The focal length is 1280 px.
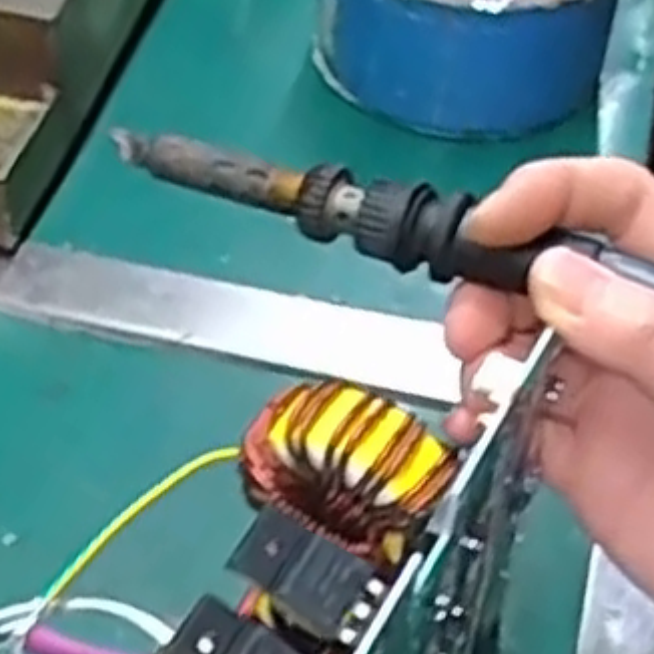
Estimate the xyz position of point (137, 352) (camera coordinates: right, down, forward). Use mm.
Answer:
(-63, 9, 434)

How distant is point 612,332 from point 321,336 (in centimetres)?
18.7

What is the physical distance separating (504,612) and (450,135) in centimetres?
22.1

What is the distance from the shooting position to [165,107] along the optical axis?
1.987ft

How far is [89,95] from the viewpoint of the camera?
1.634 feet

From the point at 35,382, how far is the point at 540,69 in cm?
22.6

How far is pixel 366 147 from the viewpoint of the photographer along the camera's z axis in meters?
0.54

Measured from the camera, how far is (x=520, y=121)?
1.689ft

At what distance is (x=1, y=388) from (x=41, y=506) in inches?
1.92

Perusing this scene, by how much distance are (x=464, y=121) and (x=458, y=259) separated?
0.22 m

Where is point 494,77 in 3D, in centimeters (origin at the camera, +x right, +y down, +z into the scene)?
(6.5, -9.6, 49.9)

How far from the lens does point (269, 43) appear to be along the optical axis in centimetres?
61.0

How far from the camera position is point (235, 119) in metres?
0.59

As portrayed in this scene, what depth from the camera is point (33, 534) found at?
1.272 feet

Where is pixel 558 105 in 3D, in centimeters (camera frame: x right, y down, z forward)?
(9.2, -8.8, 51.2)

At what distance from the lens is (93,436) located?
41.5 centimetres

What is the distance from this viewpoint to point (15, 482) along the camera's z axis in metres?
0.40
